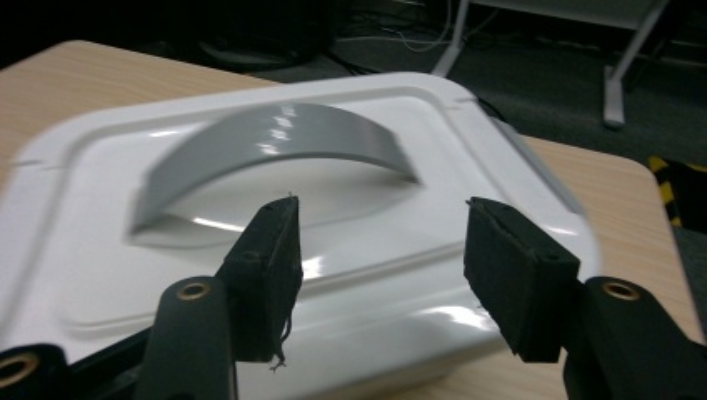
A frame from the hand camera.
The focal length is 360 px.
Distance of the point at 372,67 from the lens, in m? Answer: 1.770
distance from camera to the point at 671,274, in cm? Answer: 29.0
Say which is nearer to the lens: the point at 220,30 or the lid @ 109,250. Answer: lid @ 109,250
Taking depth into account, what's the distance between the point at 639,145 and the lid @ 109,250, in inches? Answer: 70.3
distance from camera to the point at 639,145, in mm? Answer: 1423
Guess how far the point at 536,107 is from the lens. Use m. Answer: 1.582
